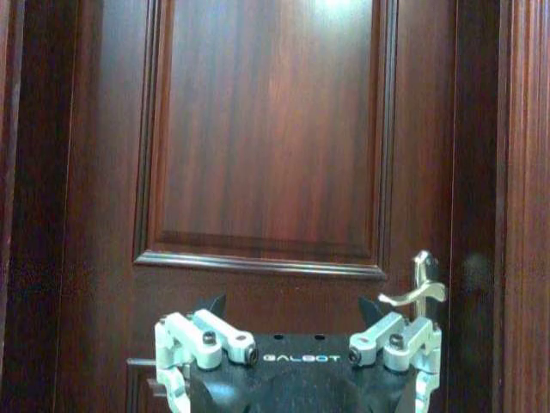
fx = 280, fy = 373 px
Who is nearer to the camera, pixel x=85, y=107 or pixel x=522, y=344? Format: JSON

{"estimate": "pixel x=522, y=344"}

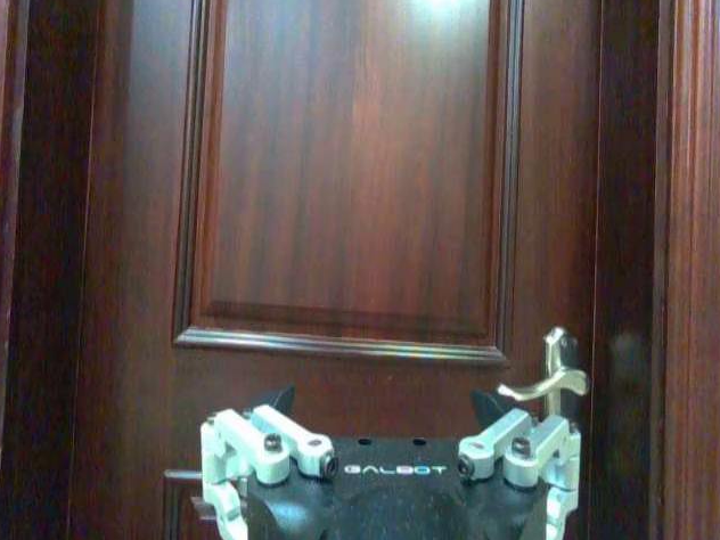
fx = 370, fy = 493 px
Who is nearer to the camera, pixel x=166, y=189 or pixel x=661, y=303? Format: JSON

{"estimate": "pixel x=661, y=303"}

